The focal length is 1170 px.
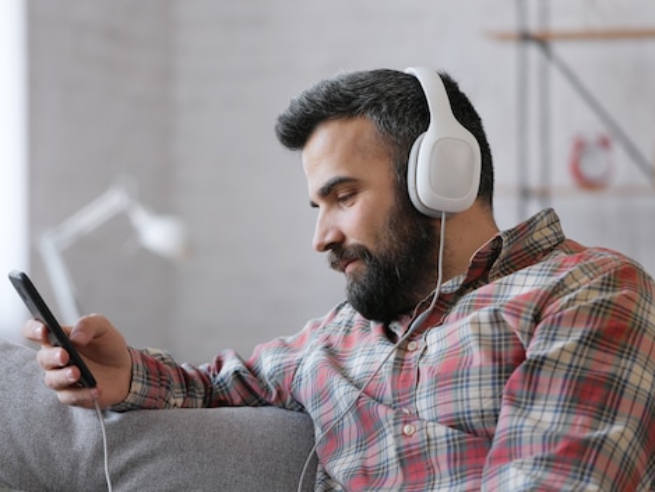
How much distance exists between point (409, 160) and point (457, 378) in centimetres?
30

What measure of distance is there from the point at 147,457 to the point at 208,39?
2.96 m

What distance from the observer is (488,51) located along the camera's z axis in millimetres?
3927

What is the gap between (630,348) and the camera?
1.18 metres

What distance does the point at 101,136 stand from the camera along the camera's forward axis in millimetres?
3766

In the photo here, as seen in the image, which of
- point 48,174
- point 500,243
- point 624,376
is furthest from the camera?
point 48,174

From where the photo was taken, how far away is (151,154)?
407 cm

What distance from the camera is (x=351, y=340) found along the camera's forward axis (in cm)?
152

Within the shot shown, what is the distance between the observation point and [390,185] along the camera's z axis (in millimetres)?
1474

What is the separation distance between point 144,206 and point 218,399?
2550 millimetres

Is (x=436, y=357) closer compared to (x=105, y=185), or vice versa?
(x=436, y=357)

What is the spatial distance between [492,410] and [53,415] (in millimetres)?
538

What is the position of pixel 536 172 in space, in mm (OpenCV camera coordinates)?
(691, -242, 3884)

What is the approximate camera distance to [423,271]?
4.85 feet

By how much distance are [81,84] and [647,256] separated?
1888mm

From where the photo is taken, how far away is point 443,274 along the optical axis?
1.48m

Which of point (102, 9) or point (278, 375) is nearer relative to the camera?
point (278, 375)

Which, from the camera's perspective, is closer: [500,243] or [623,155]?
[500,243]

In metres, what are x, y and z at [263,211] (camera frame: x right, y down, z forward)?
(-0.23, -0.12, 4.15)

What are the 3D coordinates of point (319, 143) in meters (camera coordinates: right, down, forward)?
(-0.01, -0.13, 1.51)

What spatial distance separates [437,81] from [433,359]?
361 mm

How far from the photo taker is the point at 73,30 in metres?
3.62

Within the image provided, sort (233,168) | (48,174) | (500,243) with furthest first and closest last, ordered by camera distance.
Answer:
(233,168) → (48,174) → (500,243)
